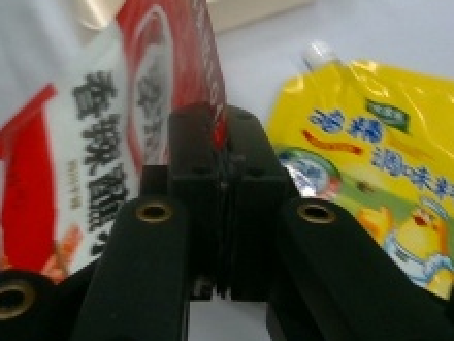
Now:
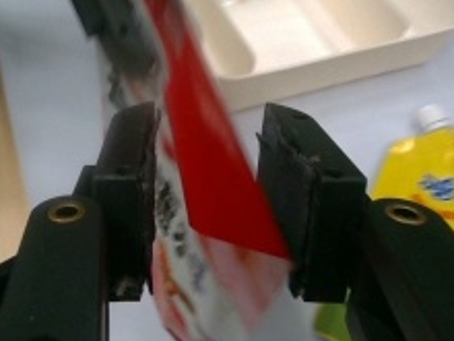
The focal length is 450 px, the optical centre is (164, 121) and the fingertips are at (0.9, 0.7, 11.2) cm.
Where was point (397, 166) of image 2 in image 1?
[288, 105]
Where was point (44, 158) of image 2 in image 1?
out of view
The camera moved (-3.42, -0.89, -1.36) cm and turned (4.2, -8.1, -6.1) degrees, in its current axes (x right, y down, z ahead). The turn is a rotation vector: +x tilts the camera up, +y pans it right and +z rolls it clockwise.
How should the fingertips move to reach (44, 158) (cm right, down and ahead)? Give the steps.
Same point in image 1: out of view, so can't triangulate
Depth by eye ~ 33.0 cm
Right of the camera = (x - centre x) * depth / focal length = (44 - 164) * 33.0 / 450 = -8.8 cm
Down from the camera = (y - centre y) * depth / focal length = (158 - 121) * 33.0 / 450 = 2.7 cm
Offset = (right, down, depth) - fingertips = (-8.8, 2.7, 33.0) - (0.9, 0.7, 11.2) = (-9.7, 2.0, 21.8) cm
If I closed now, would that point be between the fingertips? no
